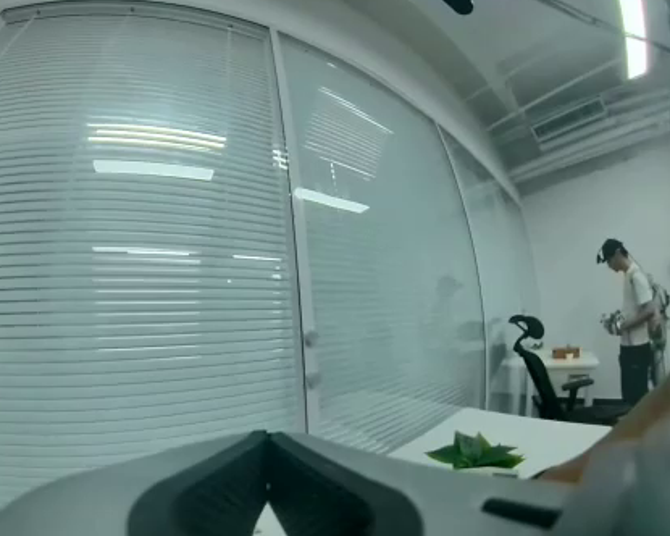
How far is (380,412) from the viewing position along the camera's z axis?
630mm

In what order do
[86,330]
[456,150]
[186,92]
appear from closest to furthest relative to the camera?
[86,330] → [186,92] → [456,150]

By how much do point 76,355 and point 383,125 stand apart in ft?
4.076

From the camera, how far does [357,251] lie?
2.308 ft

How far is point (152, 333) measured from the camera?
0.342 meters

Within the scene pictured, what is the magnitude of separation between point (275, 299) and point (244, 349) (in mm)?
129

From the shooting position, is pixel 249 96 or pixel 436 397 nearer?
pixel 249 96

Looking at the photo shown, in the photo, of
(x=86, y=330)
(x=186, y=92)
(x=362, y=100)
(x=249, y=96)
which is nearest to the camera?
(x=86, y=330)

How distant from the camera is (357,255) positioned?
699mm

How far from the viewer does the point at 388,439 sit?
63.1 cm

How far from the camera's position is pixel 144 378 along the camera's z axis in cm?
31.0

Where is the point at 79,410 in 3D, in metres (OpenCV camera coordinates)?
(-0.419, 0.230, 0.218)

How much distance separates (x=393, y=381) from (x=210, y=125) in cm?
85.9

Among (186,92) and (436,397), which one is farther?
(436,397)

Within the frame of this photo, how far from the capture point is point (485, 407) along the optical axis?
1.114 m

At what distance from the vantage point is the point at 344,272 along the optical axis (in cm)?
65.3

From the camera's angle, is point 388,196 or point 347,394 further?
point 388,196

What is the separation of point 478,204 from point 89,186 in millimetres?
1819

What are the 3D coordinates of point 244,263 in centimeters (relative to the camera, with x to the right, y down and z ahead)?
(-18.9, -1.2, 49.2)

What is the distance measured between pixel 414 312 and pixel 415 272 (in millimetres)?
142

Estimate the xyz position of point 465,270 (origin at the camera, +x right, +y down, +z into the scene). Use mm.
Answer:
(617, -2, 1144)

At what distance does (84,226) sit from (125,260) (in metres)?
0.108

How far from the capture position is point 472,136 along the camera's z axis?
1.929 meters
